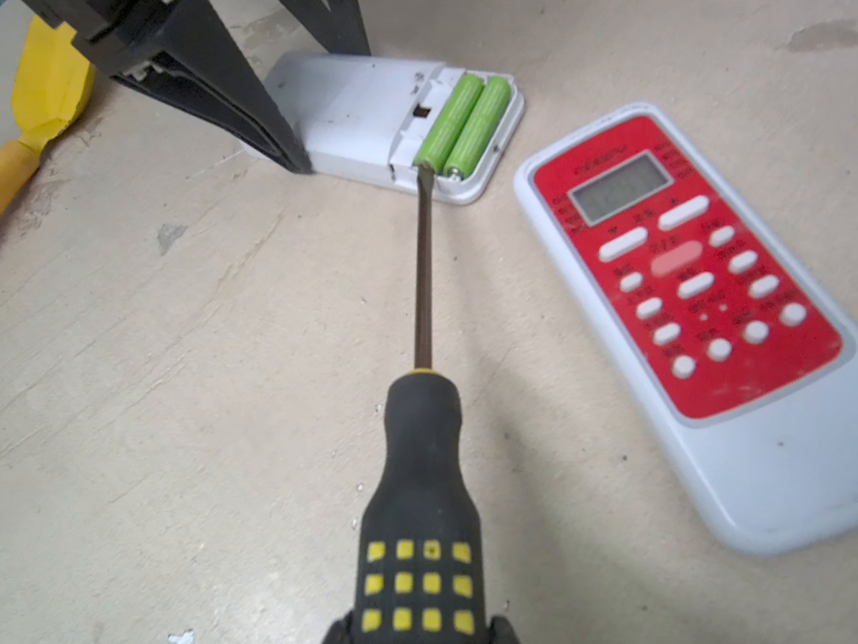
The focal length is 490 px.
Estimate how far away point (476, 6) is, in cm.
23.3
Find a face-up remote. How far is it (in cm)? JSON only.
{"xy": [802, 438], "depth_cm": 11.4}
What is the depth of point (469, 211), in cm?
18.9
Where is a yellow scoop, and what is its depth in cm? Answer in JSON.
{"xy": [54, 81], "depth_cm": 30.2}
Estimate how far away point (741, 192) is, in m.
0.16
